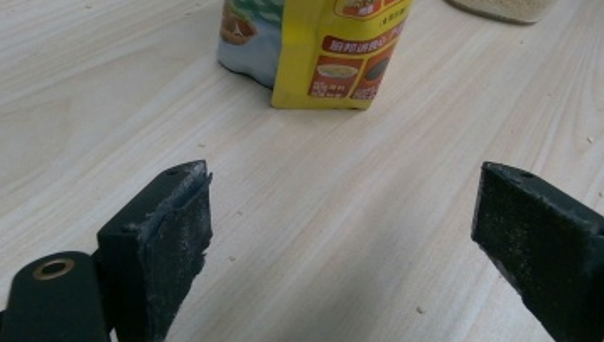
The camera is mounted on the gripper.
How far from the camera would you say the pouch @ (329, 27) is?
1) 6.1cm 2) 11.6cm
2
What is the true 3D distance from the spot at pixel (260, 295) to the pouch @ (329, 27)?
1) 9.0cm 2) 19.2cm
1
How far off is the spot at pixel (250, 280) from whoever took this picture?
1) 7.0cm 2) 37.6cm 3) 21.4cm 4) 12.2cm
4
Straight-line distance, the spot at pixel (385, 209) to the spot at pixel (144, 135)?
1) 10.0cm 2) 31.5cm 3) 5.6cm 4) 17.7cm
1
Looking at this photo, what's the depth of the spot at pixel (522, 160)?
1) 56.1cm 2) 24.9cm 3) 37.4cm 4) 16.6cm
4
